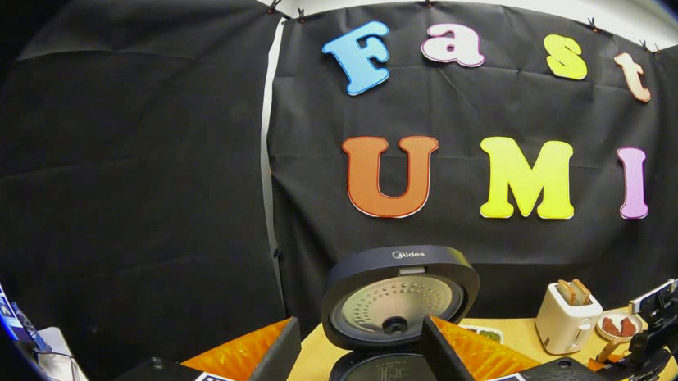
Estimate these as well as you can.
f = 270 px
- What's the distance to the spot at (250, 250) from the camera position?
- 0.842 m.
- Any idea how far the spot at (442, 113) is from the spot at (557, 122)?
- 0.413 m.
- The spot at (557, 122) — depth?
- 0.621 m.
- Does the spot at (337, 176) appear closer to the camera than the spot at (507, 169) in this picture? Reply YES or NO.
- NO.
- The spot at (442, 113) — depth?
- 0.778 m.
